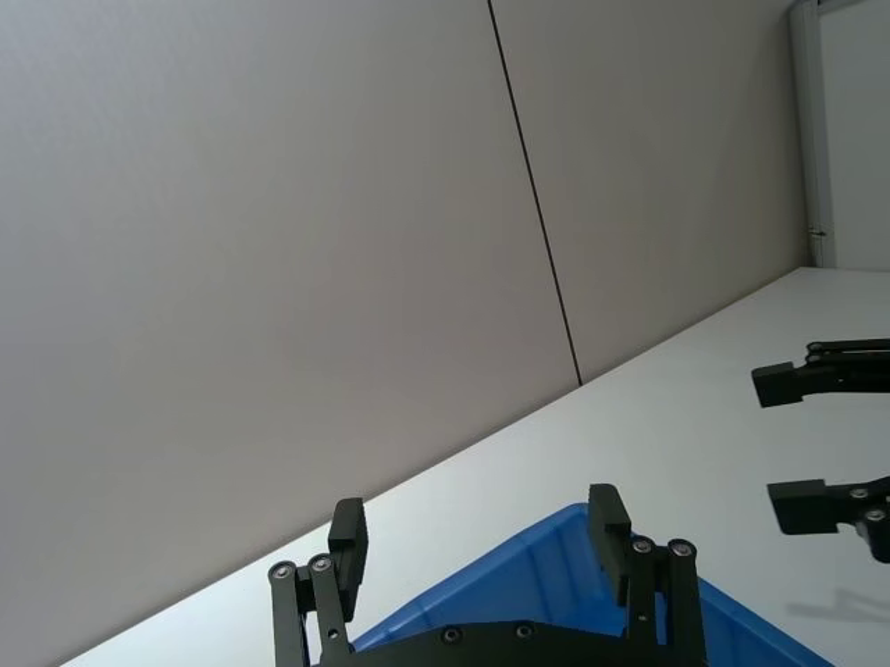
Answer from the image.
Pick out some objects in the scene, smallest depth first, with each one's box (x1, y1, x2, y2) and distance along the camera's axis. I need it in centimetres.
blue plastic bin: [355, 504, 830, 667]; 34.2 cm
whiteboard: [791, 0, 890, 270]; 65.6 cm

